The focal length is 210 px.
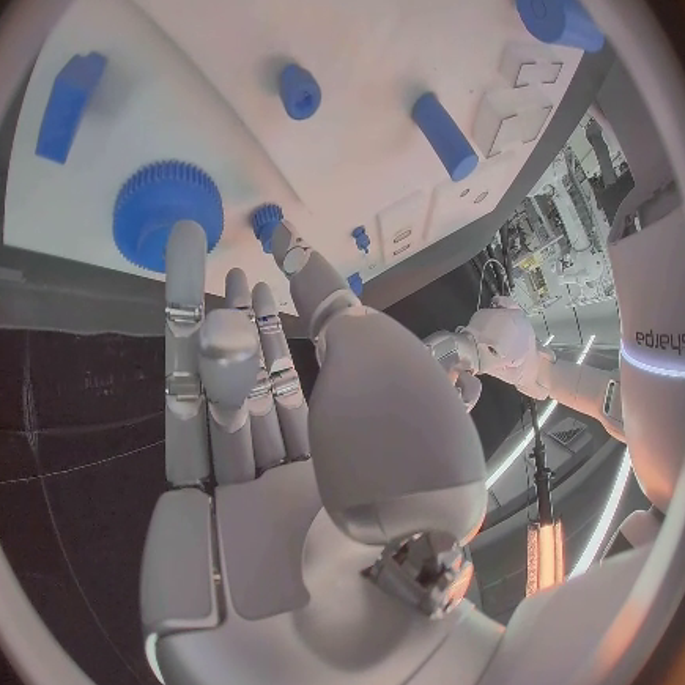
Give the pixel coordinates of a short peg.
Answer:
[299, 90]

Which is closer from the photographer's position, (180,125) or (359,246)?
(180,125)

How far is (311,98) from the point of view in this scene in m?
0.05

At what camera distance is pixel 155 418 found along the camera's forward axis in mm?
522

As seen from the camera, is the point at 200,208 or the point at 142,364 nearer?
the point at 200,208

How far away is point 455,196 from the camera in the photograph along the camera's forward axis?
0.20m

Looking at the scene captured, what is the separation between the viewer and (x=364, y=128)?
9.1 centimetres

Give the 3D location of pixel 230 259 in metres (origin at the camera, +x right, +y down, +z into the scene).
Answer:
(-0.090, -0.054, 0.153)

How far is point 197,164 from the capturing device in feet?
0.24

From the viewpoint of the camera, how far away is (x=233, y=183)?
0.10 meters

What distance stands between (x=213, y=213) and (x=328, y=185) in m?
0.07

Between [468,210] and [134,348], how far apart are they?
2.978 feet

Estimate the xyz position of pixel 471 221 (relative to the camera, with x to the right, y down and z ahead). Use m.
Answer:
(0.221, -0.160, 0.302)

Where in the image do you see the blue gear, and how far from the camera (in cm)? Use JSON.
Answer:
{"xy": [159, 207], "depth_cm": 6.5}

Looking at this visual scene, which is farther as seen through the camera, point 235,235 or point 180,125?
point 235,235

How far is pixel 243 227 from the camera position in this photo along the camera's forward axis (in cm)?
13.1

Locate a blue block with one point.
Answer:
(70, 106)

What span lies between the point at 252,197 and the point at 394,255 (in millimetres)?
222

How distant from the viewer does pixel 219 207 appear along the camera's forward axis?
0.09 meters

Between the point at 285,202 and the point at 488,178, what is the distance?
0.763ft
